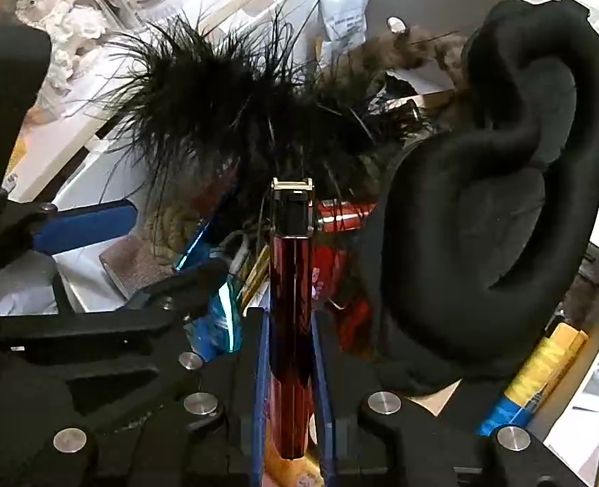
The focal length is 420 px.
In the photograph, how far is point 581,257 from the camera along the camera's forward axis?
0.150m

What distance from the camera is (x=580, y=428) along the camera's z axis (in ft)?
0.646

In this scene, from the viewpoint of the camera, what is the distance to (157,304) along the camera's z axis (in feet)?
0.448

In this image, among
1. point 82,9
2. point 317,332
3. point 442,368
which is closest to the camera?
point 317,332

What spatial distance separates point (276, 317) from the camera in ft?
0.372

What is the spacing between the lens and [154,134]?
0.603 feet

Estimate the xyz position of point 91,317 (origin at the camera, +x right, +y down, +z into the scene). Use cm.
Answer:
(-6.2, 2.3, 11.6)

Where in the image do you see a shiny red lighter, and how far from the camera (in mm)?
(289, 291), 110 mm

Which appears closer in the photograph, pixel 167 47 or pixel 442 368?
pixel 442 368

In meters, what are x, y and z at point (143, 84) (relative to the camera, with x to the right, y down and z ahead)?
(-0.075, -0.075, 0.182)

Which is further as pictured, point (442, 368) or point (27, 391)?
point (442, 368)

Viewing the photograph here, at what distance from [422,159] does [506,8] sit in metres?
0.116

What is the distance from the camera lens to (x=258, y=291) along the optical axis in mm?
228

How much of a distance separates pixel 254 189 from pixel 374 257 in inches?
3.22

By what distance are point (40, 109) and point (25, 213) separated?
395mm

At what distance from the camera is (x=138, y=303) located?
5.23 inches

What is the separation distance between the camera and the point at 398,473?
0.210 feet

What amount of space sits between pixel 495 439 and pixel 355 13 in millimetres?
300
